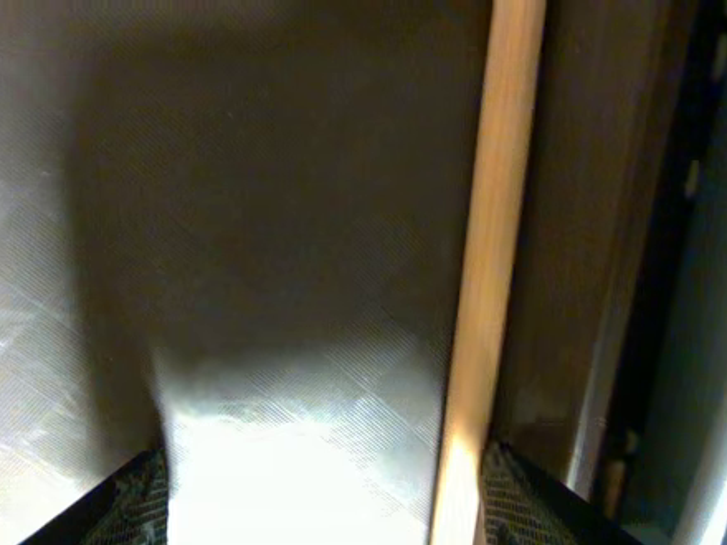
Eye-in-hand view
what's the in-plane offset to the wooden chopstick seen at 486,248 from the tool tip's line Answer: Right 2.6 centimeters, then up 4.3 centimeters
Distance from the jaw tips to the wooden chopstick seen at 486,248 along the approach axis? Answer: 0.7 centimeters
